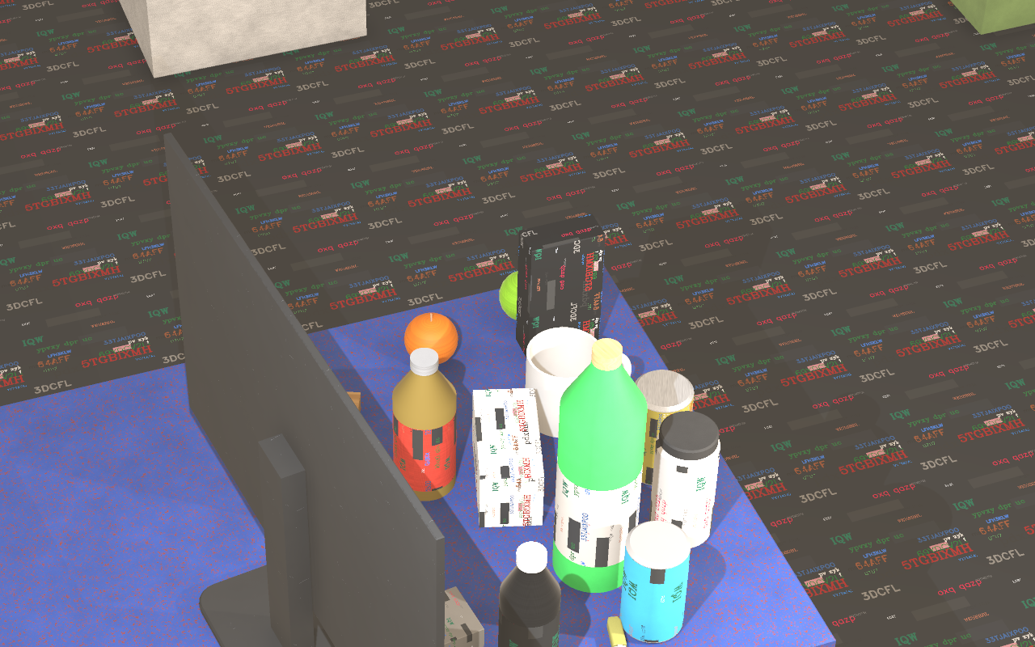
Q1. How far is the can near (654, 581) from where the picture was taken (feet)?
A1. 8.0ft

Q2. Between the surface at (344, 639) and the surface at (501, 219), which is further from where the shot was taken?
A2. The surface at (501, 219)

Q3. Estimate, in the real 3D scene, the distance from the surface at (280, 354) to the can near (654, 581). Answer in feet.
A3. 1.5ft

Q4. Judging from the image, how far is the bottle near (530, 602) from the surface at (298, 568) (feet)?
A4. 0.8ft

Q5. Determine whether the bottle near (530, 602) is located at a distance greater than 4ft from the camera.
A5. Yes

